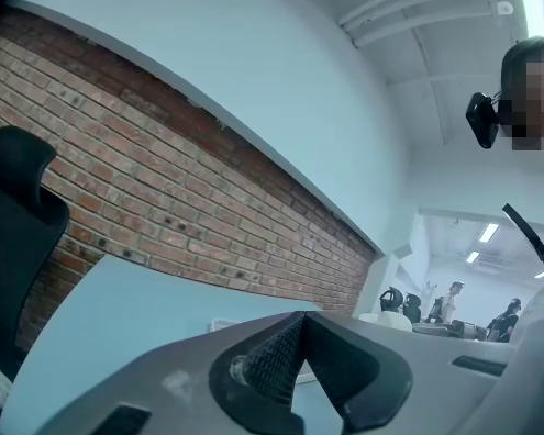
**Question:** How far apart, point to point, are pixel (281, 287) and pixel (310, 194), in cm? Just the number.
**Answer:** 60.6

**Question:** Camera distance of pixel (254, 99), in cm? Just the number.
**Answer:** 63.0

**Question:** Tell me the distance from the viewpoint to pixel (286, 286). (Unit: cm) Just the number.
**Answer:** 98.7

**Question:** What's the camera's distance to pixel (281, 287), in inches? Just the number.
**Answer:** 38.2

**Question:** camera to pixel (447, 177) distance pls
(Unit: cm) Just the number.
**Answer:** 131.9

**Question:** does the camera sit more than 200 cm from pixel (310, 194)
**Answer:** No

